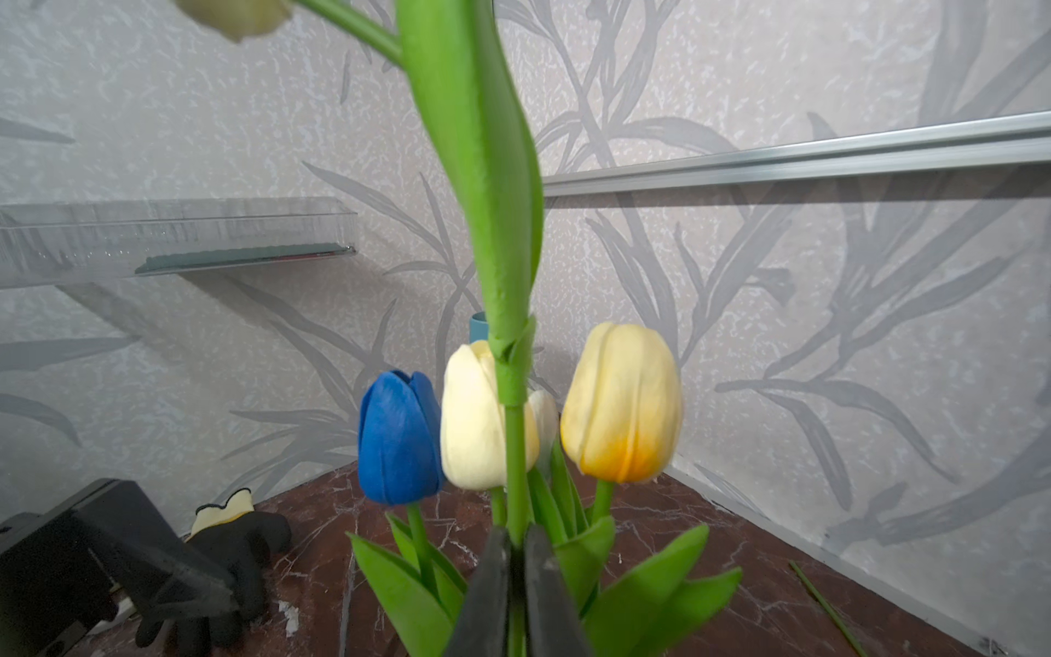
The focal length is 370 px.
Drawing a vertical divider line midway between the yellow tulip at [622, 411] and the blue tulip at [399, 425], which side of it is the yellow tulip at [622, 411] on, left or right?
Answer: right
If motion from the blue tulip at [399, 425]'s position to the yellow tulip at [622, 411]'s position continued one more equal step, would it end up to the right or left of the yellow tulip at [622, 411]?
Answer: right
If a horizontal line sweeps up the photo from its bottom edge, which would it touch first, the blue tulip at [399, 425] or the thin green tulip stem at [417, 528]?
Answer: the thin green tulip stem
